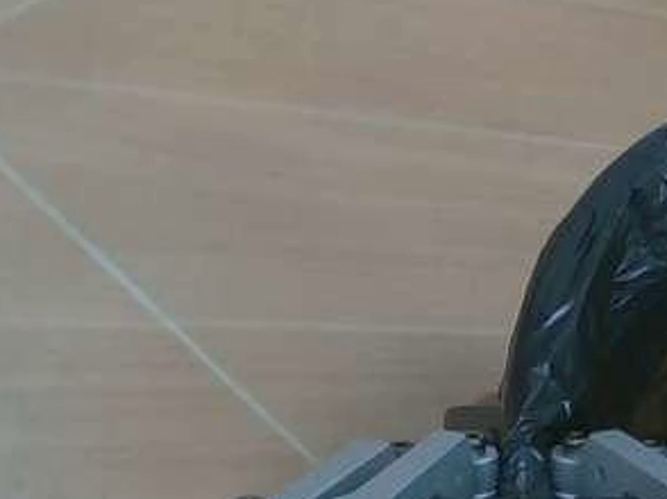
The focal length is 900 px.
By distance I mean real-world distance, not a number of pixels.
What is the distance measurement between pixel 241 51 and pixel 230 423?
228 mm

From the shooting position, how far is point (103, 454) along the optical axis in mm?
401

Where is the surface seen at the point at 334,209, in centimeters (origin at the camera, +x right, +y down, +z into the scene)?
(0.2, -2.2, 49.3)

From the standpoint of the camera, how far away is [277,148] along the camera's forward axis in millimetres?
505

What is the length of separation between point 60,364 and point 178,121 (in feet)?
0.493

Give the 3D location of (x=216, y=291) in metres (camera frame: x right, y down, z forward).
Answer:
(-0.056, 0.021, 0.452)

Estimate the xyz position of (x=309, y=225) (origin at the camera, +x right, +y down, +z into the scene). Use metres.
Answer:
(-0.012, -0.013, 0.484)

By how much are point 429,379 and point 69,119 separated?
231mm

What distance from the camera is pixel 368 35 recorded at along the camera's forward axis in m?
0.568

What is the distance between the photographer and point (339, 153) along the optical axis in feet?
1.684

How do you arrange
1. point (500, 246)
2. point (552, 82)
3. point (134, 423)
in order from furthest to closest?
point (552, 82)
point (500, 246)
point (134, 423)

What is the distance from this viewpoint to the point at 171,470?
0.403 meters

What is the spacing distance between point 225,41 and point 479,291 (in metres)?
0.210

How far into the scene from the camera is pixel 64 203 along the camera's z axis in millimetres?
459

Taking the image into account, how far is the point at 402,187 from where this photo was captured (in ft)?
1.676

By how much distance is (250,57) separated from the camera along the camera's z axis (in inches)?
21.06

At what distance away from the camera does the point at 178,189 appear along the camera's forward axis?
1.564 feet

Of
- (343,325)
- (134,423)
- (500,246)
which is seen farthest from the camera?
(500,246)

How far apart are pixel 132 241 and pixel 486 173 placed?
208 millimetres

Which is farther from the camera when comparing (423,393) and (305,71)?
(305,71)

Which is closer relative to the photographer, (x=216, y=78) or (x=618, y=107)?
(x=216, y=78)

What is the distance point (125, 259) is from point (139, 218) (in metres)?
0.024

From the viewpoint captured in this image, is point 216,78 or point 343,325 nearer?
point 343,325
